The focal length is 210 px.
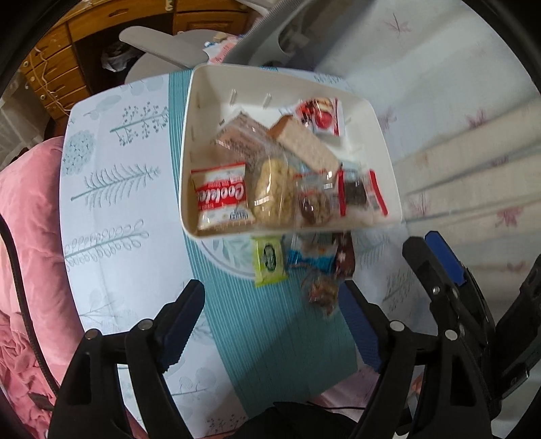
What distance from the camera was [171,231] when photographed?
10.29 inches

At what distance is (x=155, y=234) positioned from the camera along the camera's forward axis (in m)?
0.25

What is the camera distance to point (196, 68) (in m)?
0.21

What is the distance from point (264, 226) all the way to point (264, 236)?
33 mm

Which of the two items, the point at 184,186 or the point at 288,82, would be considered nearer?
the point at 184,186

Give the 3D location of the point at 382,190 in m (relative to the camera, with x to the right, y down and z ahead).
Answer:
(0.196, -0.067, 0.319)

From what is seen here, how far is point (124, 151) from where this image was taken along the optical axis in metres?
0.25

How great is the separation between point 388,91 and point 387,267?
404 mm

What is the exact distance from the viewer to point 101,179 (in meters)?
0.23

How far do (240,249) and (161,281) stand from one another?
0.397 ft

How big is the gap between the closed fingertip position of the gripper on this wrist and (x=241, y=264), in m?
0.16

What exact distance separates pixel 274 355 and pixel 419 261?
0.26m

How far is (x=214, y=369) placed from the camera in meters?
0.25

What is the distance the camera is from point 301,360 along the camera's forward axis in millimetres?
292

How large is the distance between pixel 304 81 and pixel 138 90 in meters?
0.30

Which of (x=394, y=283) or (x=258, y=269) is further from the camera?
(x=394, y=283)

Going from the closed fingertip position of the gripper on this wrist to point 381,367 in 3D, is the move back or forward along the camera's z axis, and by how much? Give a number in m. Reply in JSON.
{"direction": "back", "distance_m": 0.072}

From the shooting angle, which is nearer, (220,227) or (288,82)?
(220,227)

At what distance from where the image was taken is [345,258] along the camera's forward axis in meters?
0.32

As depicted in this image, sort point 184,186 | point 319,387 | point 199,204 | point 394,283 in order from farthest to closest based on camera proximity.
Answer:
point 394,283
point 319,387
point 199,204
point 184,186

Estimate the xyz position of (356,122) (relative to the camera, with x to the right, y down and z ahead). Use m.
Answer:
(0.174, -0.215, 0.352)

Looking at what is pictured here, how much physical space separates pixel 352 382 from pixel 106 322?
1.499ft

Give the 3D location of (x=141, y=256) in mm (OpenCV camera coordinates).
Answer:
(-173, 37, 243)

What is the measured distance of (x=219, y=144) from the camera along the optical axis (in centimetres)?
25.7

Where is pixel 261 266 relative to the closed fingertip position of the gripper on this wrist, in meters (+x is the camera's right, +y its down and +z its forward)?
(-0.010, 0.016, 0.149)

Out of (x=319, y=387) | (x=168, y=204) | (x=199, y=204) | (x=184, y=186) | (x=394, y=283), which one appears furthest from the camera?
(x=394, y=283)

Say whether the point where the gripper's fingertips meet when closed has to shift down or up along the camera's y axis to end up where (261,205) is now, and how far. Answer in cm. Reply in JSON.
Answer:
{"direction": "up", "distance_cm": 6.4}
